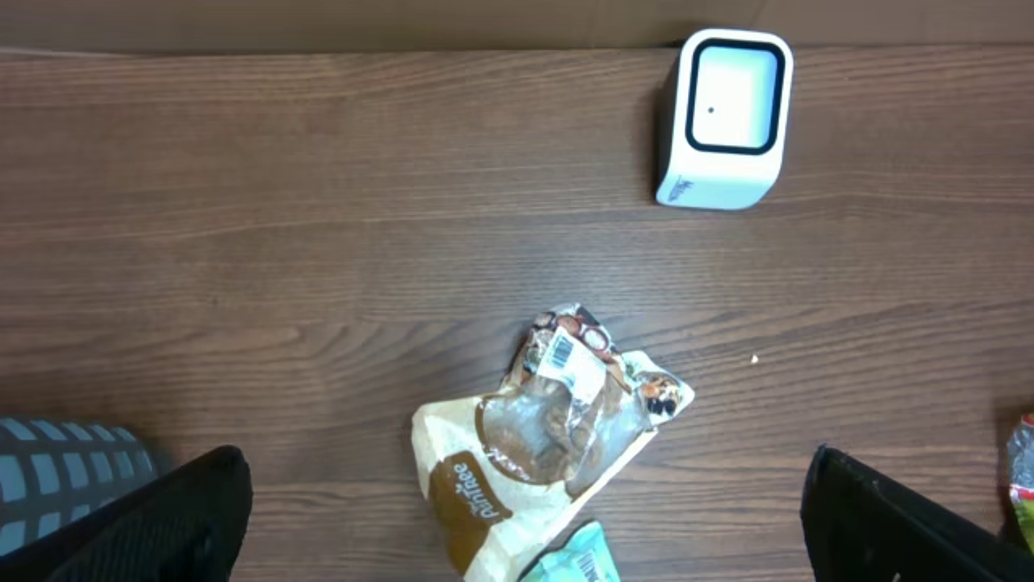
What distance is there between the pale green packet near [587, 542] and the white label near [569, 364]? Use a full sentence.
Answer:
In the real scene, the pale green packet near [587, 542] and the white label near [569, 364] are separated by 135 millimetres, point to point.
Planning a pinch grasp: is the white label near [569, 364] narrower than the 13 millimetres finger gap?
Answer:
no
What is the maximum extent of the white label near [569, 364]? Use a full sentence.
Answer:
Lengthwise, the white label near [569, 364] comes in at around 49 millimetres.
